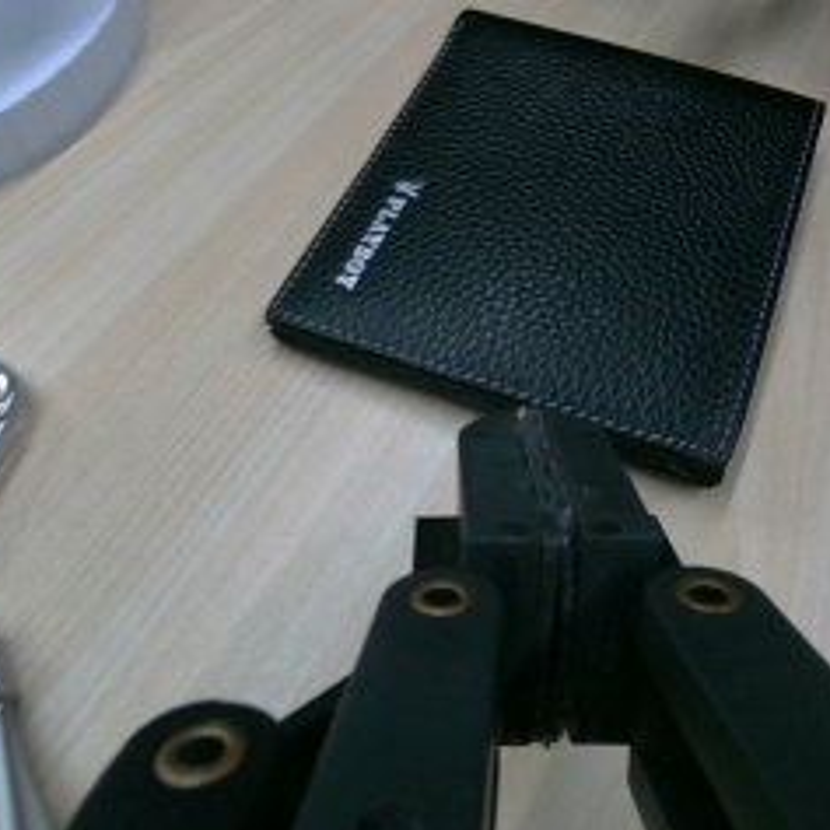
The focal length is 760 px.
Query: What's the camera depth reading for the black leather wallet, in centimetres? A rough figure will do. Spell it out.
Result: Eighteen centimetres
